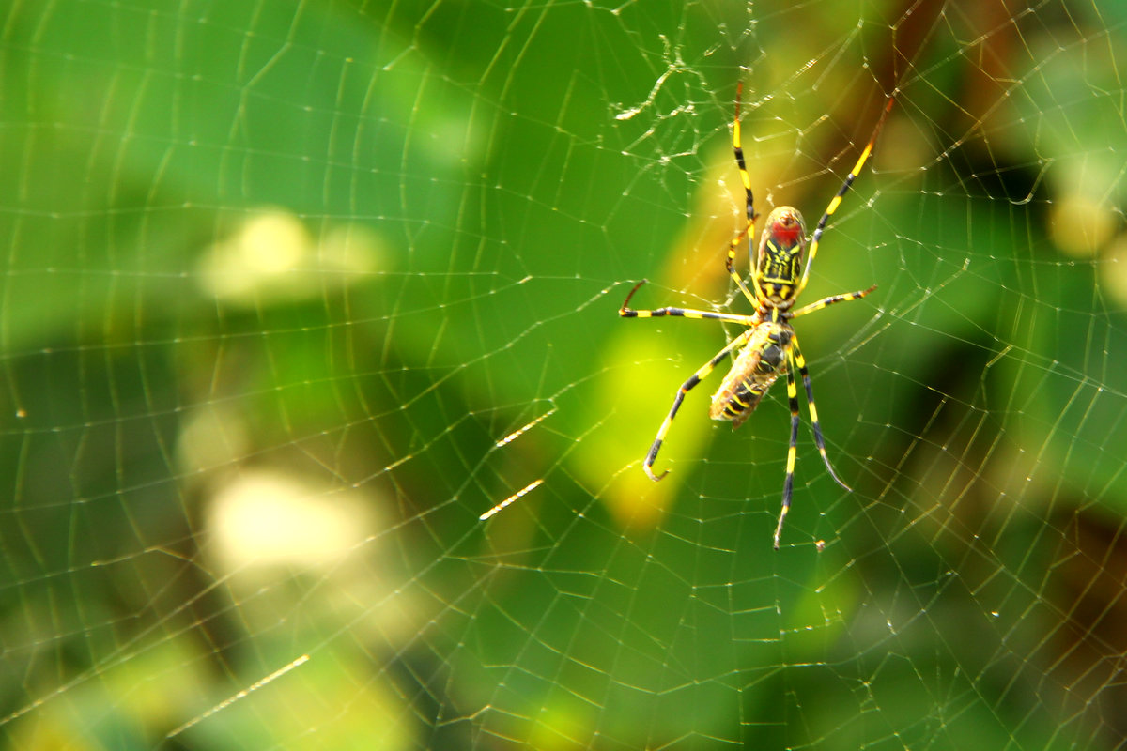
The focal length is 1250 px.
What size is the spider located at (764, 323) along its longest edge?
6.0 cm
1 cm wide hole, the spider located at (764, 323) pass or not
no
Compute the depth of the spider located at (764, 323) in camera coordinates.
16.8 cm
